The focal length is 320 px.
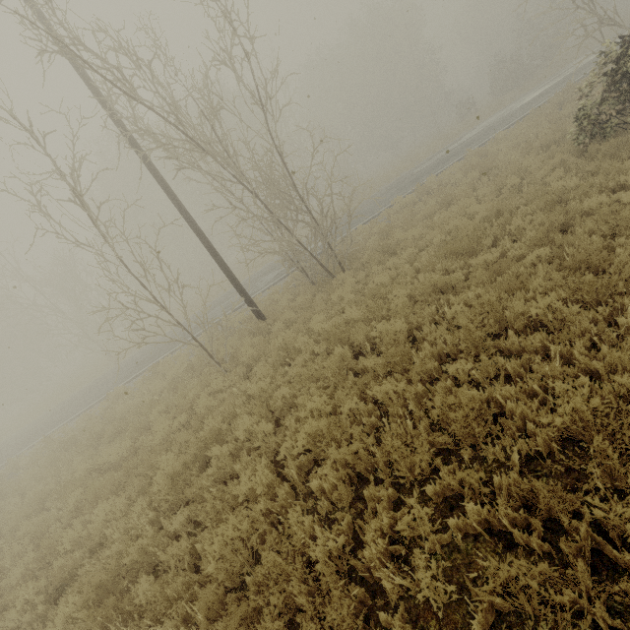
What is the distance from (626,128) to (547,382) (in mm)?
9570

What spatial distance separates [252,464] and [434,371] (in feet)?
11.6

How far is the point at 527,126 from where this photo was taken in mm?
14500

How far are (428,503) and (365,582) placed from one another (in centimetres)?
108

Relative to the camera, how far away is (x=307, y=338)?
28.2 ft

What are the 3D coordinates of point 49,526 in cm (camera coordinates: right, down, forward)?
(-660, 525, 783)

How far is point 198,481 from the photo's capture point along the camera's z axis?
19.7 feet

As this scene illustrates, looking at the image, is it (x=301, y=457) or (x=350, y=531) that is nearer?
(x=350, y=531)

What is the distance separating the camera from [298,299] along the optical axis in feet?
37.2

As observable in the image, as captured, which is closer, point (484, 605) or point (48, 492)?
point (484, 605)

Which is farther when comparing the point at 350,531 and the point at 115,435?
the point at 115,435

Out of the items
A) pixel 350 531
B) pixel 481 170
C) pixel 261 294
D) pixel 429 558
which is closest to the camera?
pixel 429 558

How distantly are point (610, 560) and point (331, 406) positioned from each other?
3.58 metres

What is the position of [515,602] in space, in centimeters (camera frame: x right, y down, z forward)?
(163, 235, 257)

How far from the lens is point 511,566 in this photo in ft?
9.37

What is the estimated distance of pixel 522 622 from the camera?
2586 millimetres

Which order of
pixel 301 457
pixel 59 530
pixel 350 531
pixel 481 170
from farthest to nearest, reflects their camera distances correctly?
1. pixel 481 170
2. pixel 59 530
3. pixel 301 457
4. pixel 350 531

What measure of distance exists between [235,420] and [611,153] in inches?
450

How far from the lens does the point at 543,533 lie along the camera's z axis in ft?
9.75

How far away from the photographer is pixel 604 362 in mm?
3703

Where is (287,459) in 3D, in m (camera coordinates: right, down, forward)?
(-0.45, 2.39, 5.23)

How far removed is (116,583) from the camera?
203 inches
